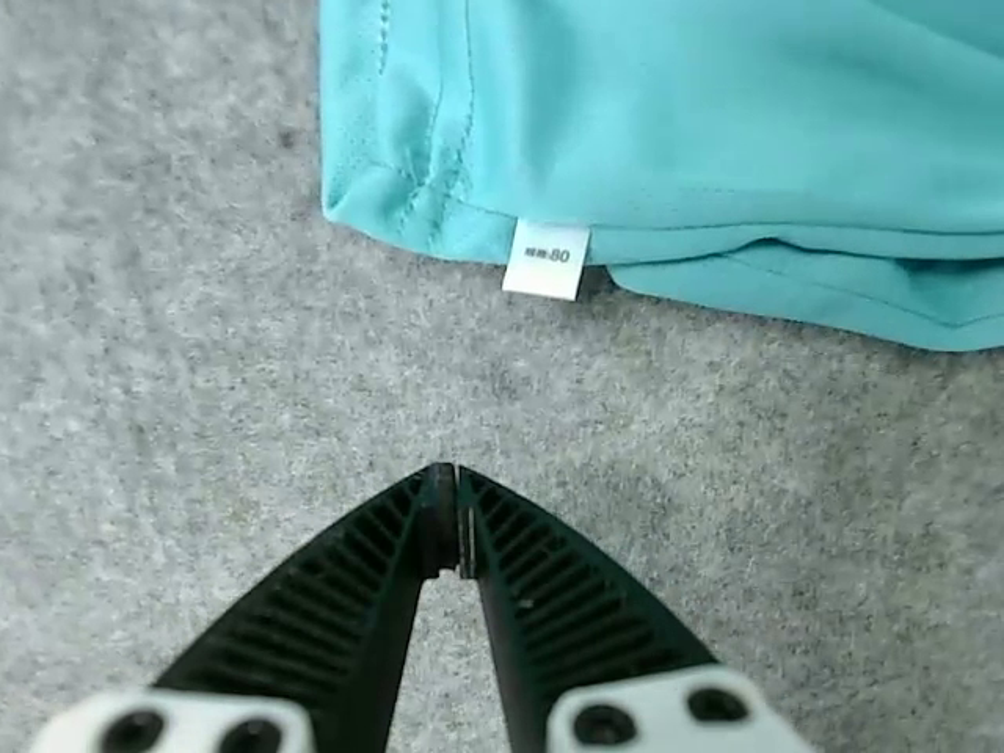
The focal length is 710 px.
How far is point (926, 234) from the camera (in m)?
0.146
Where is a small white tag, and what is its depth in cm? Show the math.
Location: (548, 261)
Edges: (510, 254), (583, 265)
Apparent span = sqrt((583 - 510)^2 + (265 - 254)^2) = 74 px
Physical span: about 1.4 cm
Distance = focal length * physical span / apparent span = 710 * 1.4 / 74 = 13.4 cm
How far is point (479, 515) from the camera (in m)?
0.116
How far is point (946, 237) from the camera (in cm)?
14.6
